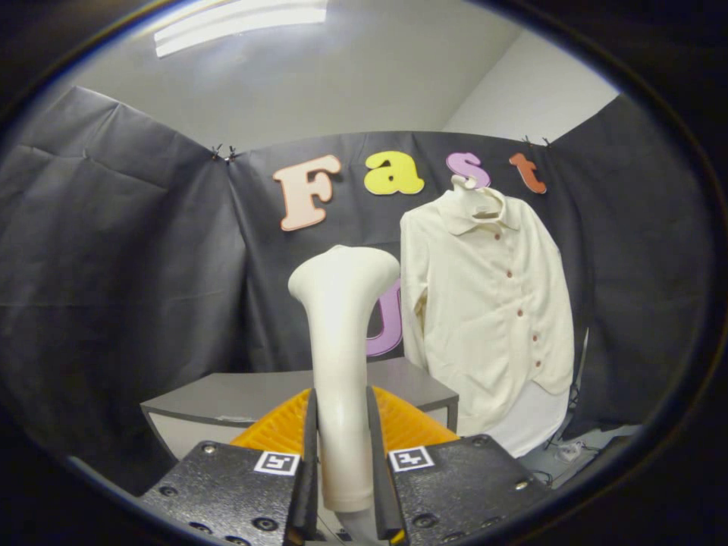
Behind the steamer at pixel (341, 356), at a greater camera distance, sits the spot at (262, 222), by 706 mm.
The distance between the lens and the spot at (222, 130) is 1680 mm.
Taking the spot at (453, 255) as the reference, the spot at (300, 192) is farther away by 368 mm.
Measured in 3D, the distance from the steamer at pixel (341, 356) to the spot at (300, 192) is 860 mm.
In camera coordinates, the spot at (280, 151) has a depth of 924 mm.
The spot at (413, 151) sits 959 mm from the camera.
